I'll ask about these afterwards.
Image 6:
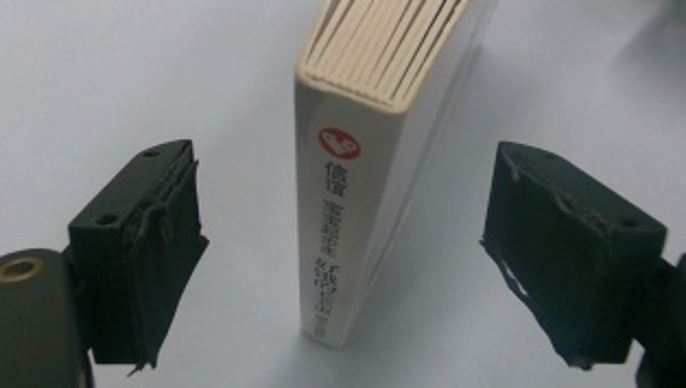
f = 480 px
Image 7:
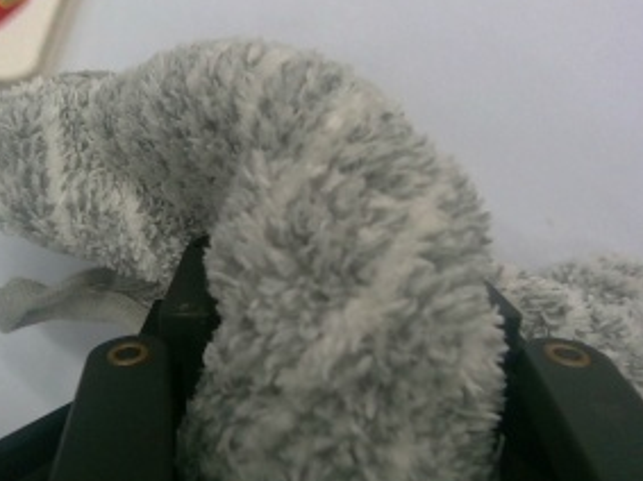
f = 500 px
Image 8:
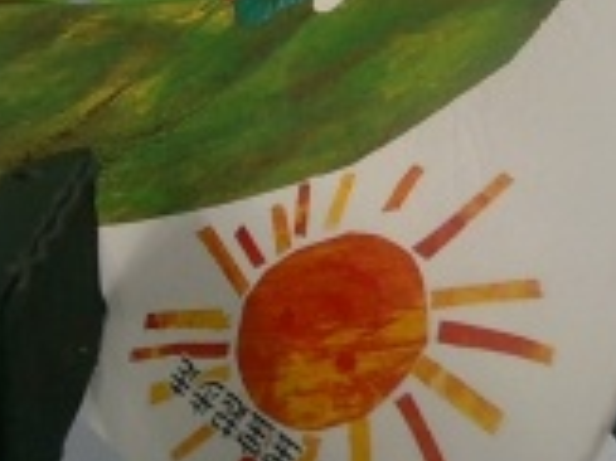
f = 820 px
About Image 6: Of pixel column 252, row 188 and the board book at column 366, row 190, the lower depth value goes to the board book at column 366, row 190.
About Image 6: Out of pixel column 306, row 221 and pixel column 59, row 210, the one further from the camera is pixel column 59, row 210.
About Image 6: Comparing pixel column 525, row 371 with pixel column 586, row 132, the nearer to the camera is pixel column 525, row 371.
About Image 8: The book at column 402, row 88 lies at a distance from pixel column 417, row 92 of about 0.3 centimetres.
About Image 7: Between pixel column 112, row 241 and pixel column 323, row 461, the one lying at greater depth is pixel column 112, row 241.
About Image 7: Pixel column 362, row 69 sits 18.8 centimetres from the camera.
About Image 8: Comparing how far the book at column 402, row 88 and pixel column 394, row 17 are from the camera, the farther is pixel column 394, row 17.
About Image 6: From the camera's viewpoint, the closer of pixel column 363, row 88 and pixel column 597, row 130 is pixel column 363, row 88.
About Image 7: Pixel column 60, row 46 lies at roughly 18.0 centimetres from the camera.
